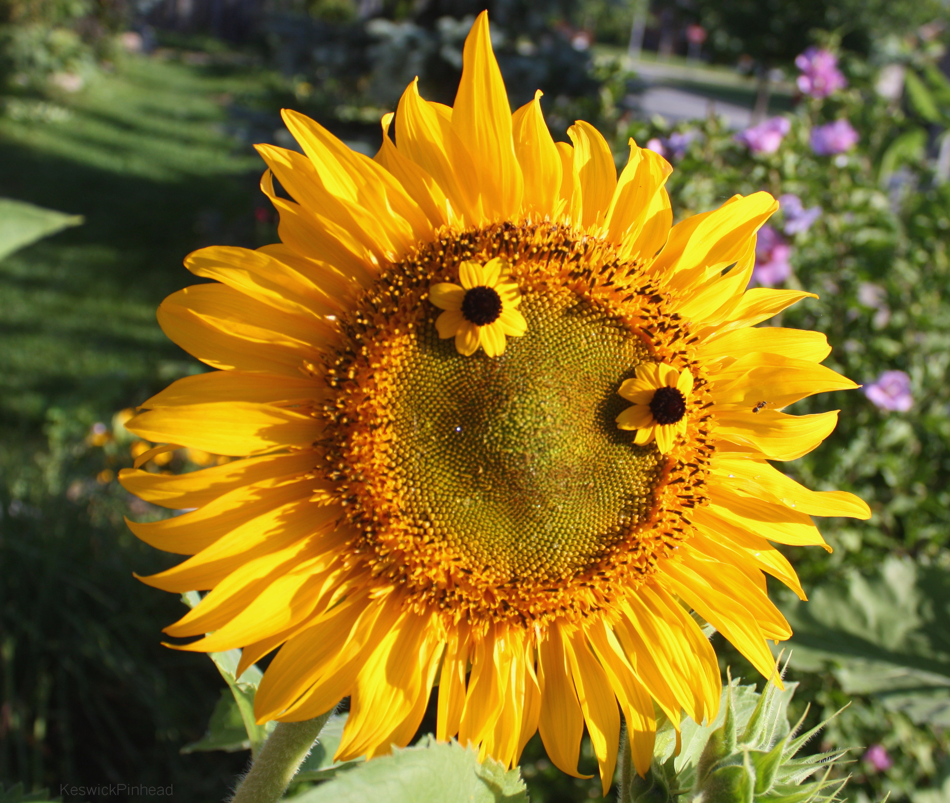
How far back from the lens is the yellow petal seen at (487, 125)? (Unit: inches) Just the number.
17.6
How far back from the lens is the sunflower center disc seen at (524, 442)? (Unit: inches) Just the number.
17.3
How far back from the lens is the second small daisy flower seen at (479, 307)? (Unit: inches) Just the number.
16.6
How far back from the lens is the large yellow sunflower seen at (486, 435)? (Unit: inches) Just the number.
17.3
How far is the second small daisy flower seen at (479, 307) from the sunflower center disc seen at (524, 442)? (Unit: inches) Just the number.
2.3
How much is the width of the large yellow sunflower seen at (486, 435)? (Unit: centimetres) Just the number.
28.3
